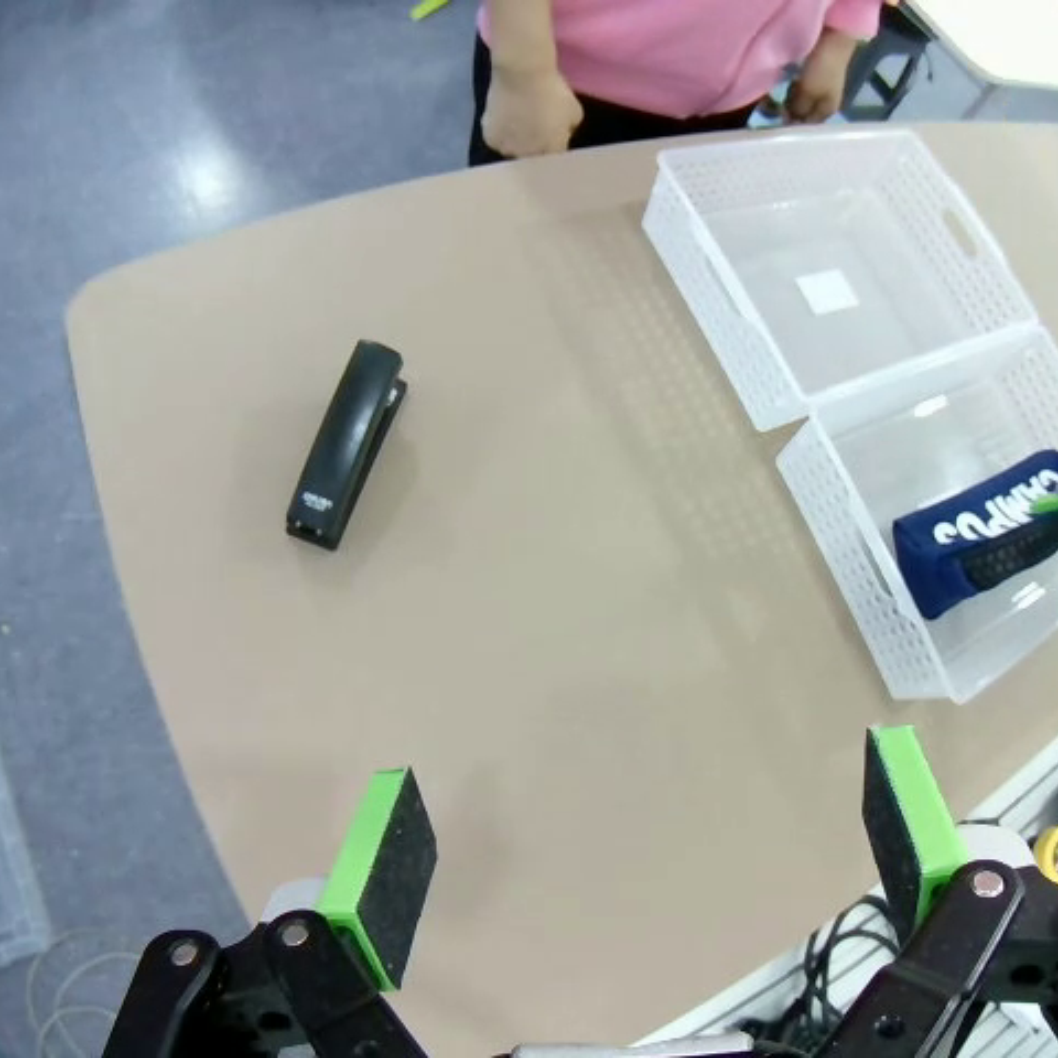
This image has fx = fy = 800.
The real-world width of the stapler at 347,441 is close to 0.036 metres.
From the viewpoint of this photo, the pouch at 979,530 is 0.497 metres away.
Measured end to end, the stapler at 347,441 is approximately 0.120 metres.
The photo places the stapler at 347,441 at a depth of 0.431 metres.
